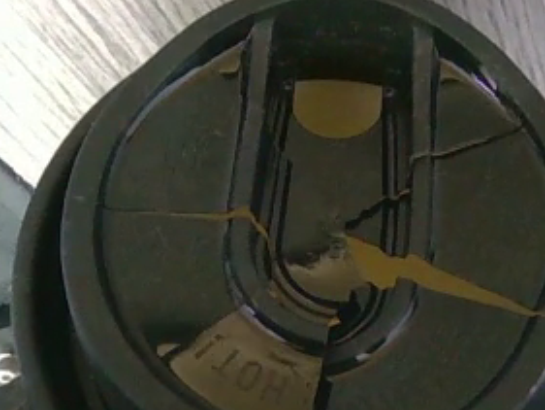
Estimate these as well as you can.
### How far off is the spot at (x=355, y=24) from whoever took this picture?
A. 0.062 m
B. 0.114 m
C. 0.034 m
D. 0.019 m
B. 0.114 m

### Depth estimate for the spot at (x=448, y=123), please.
A. 0.051 m
B. 0.012 m
C. 0.104 m
D. 0.025 m
C. 0.104 m

### Tell me the distance from the camera to the spot at (x=505, y=156).
A. 0.064 m
B. 0.100 m
C. 0.155 m
D. 0.041 m
B. 0.100 m

### From the camera, how far is the spot at (x=284, y=59)?
A. 0.114 m
B. 0.214 m
C. 0.032 m
D. 0.060 m
A. 0.114 m

### distance from camera to the spot at (x=400, y=203)?
A. 0.099 m
B. 0.052 m
A. 0.099 m

### What depth would a depth sensor at the camera report for the spot at (x=150, y=317)?
A. 0.091 m
B. 0.056 m
A. 0.091 m

### Depth estimate for the spot at (x=501, y=189), please.
A. 0.064 m
B. 0.097 m
B. 0.097 m

